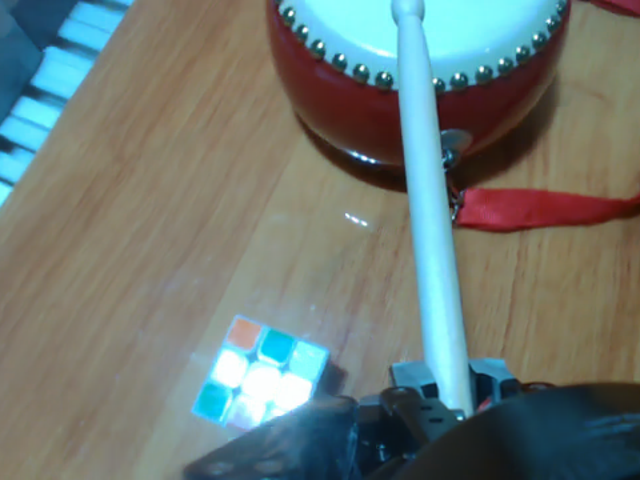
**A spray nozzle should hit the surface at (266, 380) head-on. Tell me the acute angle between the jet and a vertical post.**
2 degrees

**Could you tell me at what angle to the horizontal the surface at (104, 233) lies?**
0 degrees

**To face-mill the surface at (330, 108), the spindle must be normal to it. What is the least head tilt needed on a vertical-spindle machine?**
77 degrees

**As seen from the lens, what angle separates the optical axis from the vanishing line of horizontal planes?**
72 degrees

